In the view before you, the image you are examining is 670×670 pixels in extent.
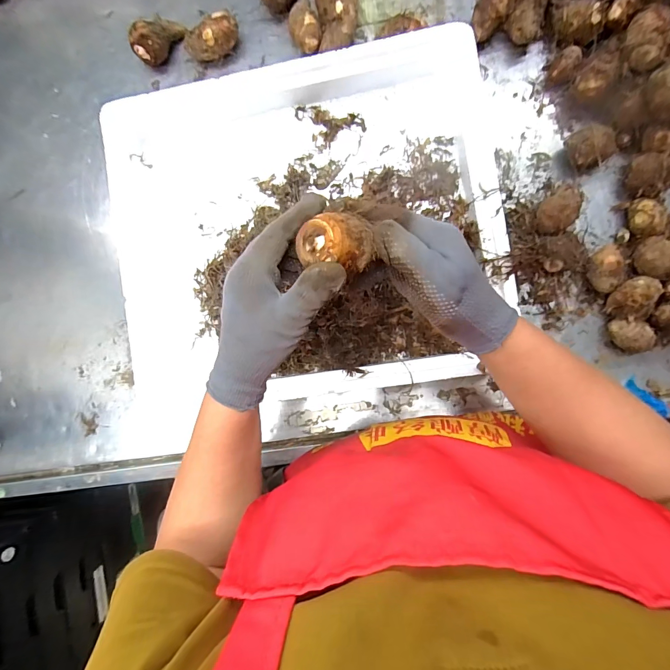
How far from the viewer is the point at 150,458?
478 millimetres

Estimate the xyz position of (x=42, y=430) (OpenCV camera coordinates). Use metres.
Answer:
(-0.407, 0.133, 0.504)

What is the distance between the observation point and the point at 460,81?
16.44 inches

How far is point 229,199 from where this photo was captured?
18.13 inches

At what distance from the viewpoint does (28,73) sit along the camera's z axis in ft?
1.707

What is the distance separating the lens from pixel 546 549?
17.0 cm

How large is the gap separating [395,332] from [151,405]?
304mm

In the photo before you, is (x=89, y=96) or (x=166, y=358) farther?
(x=89, y=96)

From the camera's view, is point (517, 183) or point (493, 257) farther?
point (517, 183)

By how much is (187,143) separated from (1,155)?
0.297 m

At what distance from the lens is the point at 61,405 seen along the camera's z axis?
19.74 inches

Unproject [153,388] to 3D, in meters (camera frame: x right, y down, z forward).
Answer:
(-0.217, 0.064, 0.433)

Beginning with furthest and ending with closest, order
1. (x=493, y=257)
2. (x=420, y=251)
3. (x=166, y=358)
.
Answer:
1. (x=166, y=358)
2. (x=493, y=257)
3. (x=420, y=251)

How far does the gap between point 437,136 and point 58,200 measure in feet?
1.698

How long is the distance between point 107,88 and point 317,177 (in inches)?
13.25

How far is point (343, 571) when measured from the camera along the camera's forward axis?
172mm

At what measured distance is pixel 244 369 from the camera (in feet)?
0.892

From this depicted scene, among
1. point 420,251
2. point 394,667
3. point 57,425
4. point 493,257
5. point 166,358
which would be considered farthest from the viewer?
point 57,425

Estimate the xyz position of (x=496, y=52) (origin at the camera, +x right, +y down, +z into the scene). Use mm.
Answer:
(203, -355, 455)

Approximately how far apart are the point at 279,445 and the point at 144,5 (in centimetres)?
63.2

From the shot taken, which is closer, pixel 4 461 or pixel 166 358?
pixel 166 358

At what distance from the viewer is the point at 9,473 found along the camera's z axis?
20.07 inches

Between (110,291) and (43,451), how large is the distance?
241mm
